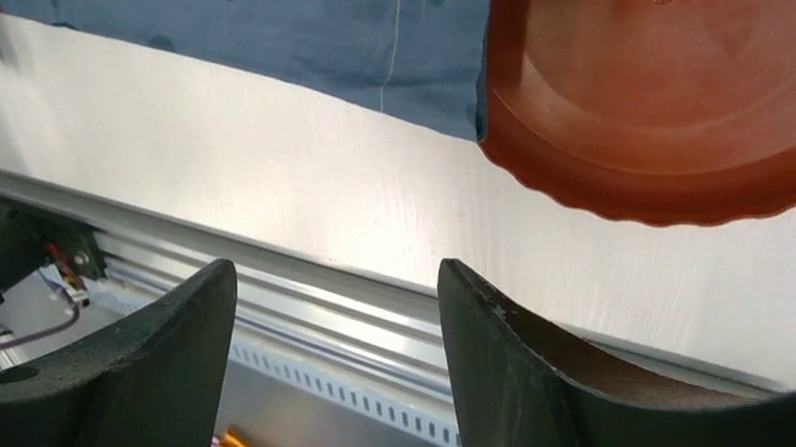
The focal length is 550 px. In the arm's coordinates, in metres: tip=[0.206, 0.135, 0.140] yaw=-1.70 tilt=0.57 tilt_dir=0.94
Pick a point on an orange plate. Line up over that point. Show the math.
Orange plate: at (643, 49)
Going straight down, the gripper lands at: (462, 115)
Offset right in the picture ≈ 0.057 m
Offset up in the picture ≈ 0.031 m
Picture right, in the arm's axes = (cos(yaw), sin(yaw)) = (cos(-1.70), sin(-1.70)) = (-0.129, -0.992)
Picture up, in the arm's axes = (-sin(yaw), cos(yaw)) = (0.992, -0.129)
Move = offset right × picture right + offset up × picture up = 0.057 × (-0.129, -0.992) + 0.031 × (0.992, -0.129) = (0.023, -0.061) m
Target = tip + move = (0.206, 0.135) + (0.023, -0.061) = (0.229, 0.074) m
Distance to move = √(0.023² + (-0.061)²) = 0.065 m
Lined up before the move (within 0.02 m)? 0.065 ≥ 0.02, so no
